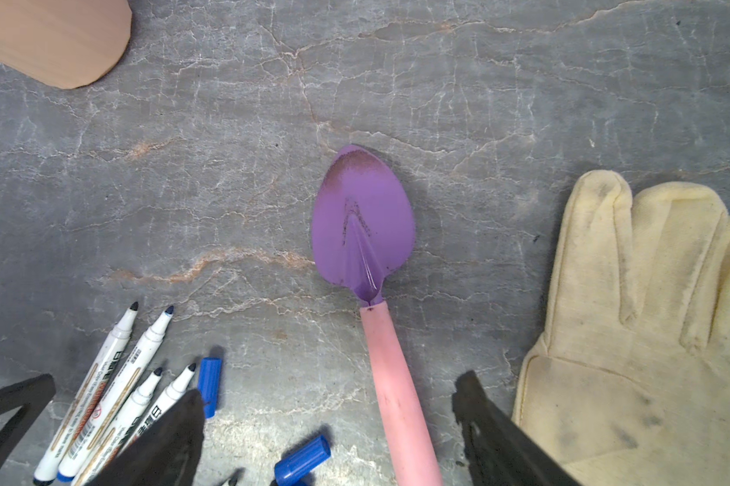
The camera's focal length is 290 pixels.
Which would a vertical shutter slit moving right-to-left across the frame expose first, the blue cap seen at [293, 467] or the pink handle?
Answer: The pink handle
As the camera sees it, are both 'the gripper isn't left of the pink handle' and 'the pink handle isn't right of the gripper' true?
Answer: No
